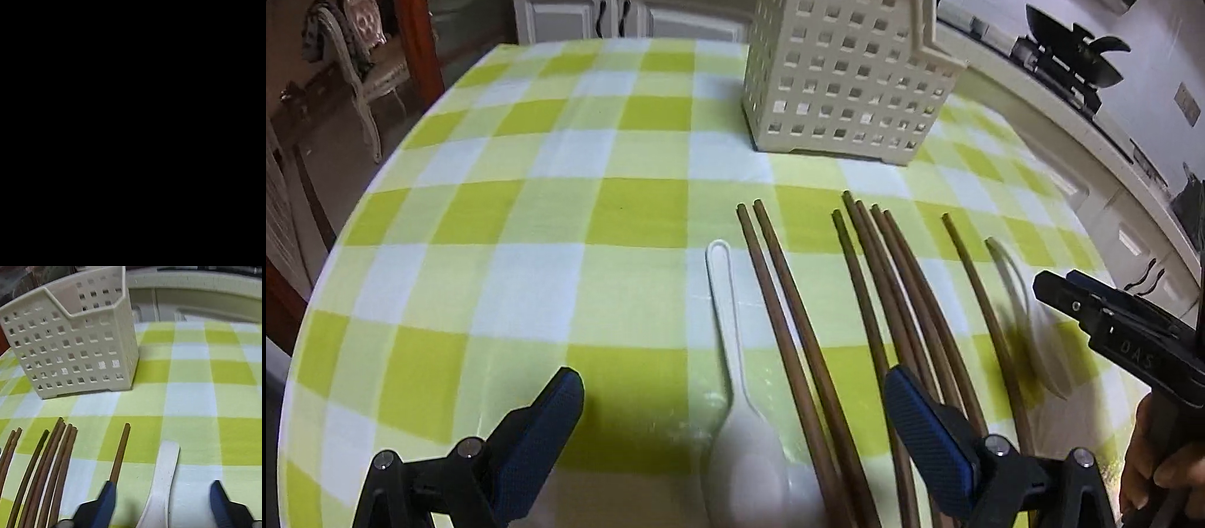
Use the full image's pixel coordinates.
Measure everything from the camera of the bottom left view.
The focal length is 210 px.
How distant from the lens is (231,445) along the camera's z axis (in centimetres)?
17.0

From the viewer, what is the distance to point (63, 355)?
0.237 meters

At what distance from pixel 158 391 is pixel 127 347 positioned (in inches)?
2.53

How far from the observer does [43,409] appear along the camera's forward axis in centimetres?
27.4

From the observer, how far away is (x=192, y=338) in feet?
1.133

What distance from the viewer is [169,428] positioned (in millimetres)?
202

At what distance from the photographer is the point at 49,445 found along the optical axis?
0.213m

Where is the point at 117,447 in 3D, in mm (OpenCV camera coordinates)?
(-14, 48, 197)

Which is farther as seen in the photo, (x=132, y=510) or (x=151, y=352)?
(x=151, y=352)

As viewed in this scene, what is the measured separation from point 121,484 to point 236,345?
285 mm

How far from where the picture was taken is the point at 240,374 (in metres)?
0.248

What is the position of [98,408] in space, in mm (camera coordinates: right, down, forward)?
(-39, 13, 248)

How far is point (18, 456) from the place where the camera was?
0.217 metres

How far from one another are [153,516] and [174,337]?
0.306 metres

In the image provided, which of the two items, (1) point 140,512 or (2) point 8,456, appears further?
(2) point 8,456

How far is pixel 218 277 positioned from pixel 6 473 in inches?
20.78
